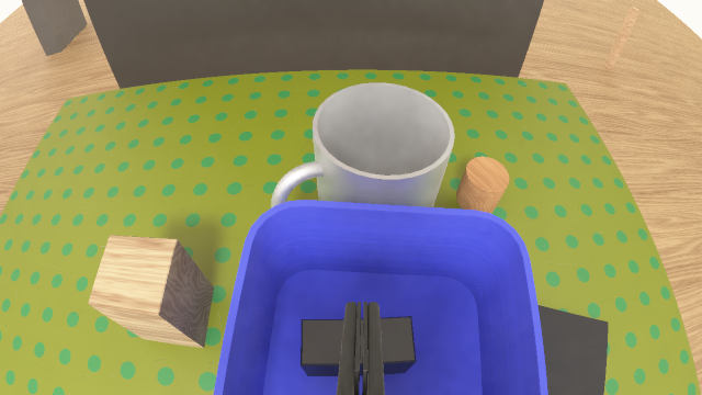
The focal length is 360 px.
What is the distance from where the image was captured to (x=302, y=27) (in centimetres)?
53.4

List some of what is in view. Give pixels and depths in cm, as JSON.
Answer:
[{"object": "tile", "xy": [574, 352], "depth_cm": 22.9}, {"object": "bin", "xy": [397, 269], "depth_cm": 26.5}, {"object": "block", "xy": [329, 340], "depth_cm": 19.8}, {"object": "mug", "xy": [376, 146], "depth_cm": 30.1}, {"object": "cylinder", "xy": [482, 184], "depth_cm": 28.3}]

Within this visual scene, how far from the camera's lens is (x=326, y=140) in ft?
0.86

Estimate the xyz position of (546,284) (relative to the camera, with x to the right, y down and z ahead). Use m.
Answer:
(0.164, 0.073, 0.268)

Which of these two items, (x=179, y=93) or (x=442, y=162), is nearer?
(x=442, y=162)

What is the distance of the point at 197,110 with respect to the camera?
391mm

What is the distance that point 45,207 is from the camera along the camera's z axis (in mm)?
304

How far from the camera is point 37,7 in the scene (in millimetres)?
1562

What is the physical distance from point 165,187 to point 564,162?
41.9 centimetres

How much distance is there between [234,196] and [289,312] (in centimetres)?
12.2

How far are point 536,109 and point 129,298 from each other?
0.46 meters

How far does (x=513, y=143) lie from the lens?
14.40 inches

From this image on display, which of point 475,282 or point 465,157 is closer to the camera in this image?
point 475,282

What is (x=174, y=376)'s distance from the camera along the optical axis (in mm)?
220

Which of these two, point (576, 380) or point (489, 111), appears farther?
point (489, 111)

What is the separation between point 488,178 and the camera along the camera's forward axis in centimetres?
28.8

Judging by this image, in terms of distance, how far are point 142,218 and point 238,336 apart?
198 mm

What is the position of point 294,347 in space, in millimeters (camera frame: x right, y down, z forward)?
(-40, 105, 237)
